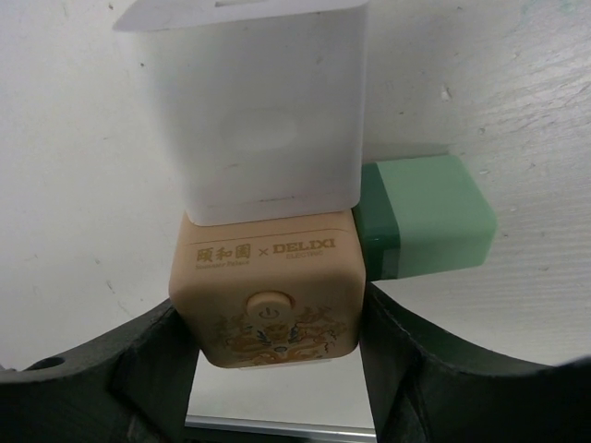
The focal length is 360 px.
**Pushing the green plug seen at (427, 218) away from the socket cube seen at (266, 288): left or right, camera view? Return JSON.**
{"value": "right"}

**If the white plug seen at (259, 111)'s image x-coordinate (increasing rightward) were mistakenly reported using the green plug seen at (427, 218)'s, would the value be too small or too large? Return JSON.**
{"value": "too large"}

